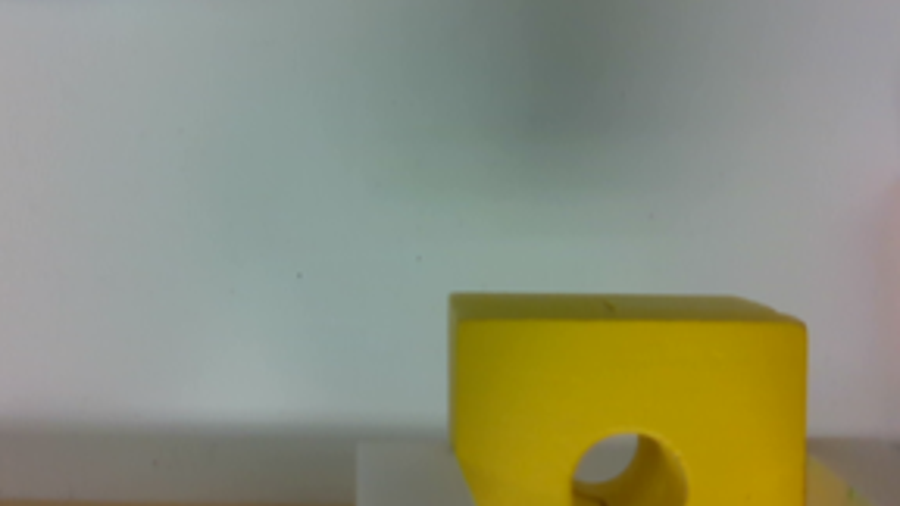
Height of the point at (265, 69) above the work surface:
0.0 centimetres.
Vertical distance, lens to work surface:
24.7 centimetres.
